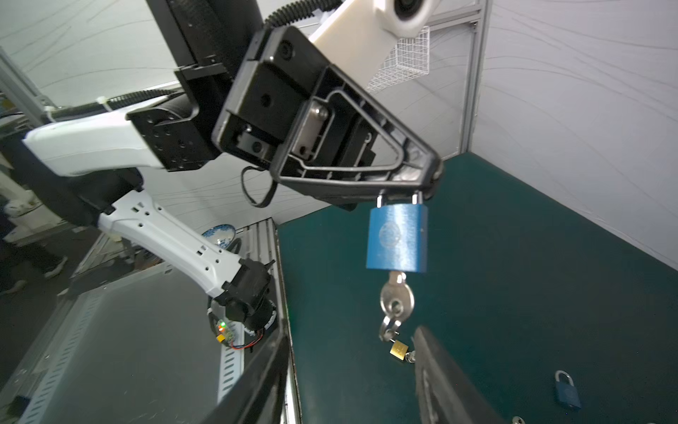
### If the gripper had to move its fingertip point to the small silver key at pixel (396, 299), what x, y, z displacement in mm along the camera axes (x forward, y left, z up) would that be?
(-1, -19, 16)

